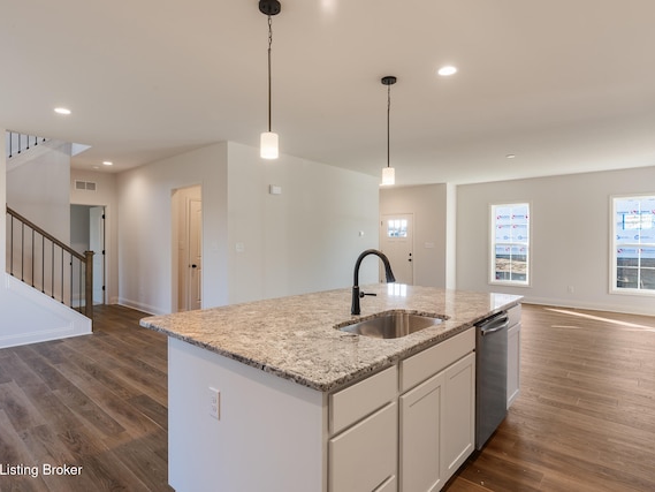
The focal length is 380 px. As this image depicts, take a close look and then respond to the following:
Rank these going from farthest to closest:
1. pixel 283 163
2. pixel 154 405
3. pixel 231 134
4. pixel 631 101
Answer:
pixel 283 163 > pixel 231 134 > pixel 631 101 > pixel 154 405

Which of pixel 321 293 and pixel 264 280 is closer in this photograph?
pixel 321 293

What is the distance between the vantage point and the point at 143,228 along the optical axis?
6.42m

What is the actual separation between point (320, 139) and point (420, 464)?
12.9 feet

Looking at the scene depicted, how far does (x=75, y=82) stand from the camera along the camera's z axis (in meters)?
3.04

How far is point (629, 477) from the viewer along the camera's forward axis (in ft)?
6.85

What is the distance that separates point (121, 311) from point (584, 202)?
27.7ft

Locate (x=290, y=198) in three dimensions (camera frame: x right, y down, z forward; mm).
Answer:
(-556, -707, 5636)

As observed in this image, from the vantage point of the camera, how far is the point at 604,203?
6.76m

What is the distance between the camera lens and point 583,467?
2172 millimetres

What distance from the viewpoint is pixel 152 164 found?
20.3ft

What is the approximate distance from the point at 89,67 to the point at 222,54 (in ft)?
3.50

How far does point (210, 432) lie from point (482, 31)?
105 inches

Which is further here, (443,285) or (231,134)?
(443,285)

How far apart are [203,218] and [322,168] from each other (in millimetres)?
2190

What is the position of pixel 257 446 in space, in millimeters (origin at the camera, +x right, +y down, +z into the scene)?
(-261, 741, 1387)

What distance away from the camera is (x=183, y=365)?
1.72 meters

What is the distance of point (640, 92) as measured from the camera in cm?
327

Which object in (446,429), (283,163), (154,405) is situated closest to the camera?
(446,429)

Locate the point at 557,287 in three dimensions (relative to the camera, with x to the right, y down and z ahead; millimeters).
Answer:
(4382, 791, 7249)

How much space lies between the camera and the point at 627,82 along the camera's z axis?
3.06m

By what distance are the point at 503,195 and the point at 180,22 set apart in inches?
286

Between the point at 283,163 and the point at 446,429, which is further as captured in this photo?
the point at 283,163
